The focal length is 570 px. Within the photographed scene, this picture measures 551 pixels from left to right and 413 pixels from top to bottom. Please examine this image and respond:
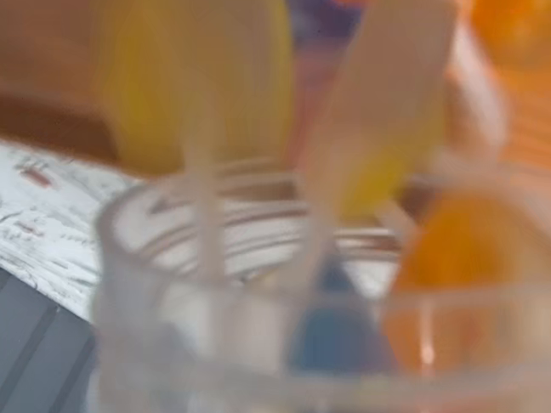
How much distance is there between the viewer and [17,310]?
0.473 meters

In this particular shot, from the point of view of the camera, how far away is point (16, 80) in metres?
0.153

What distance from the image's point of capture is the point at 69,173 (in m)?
0.210

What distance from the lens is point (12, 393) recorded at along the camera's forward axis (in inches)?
19.01
